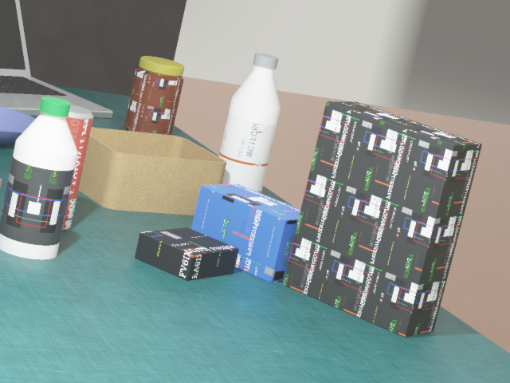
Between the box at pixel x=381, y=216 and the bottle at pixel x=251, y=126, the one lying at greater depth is the bottle.
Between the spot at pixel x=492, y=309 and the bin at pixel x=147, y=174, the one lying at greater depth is the spot at pixel x=492, y=309.
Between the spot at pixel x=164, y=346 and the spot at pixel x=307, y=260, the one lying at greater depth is the spot at pixel x=307, y=260.
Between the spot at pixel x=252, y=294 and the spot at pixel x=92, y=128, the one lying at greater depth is the spot at pixel x=92, y=128.
